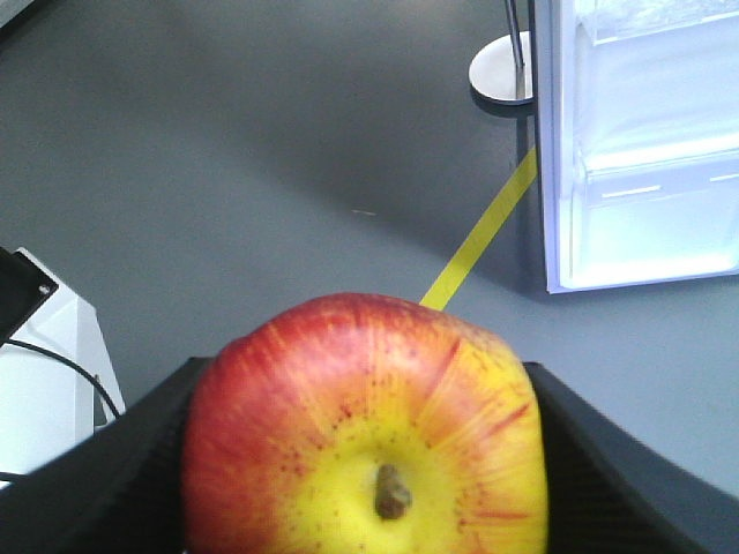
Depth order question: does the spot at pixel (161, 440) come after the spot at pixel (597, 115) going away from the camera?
No
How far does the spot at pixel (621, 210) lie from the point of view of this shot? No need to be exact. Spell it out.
Nine hundred twenty-two millimetres
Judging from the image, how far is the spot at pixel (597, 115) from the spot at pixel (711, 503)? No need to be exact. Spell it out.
Seven hundred sixty-four millimetres
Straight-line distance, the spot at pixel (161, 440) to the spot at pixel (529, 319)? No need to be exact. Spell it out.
One thousand one hundred sixty-seven millimetres
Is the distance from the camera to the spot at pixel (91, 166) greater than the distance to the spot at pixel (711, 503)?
Yes
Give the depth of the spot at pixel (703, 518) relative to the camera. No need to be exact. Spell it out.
Sixty-six millimetres
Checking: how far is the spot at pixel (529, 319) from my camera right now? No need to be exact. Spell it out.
One thousand one hundred eighty-nine millimetres
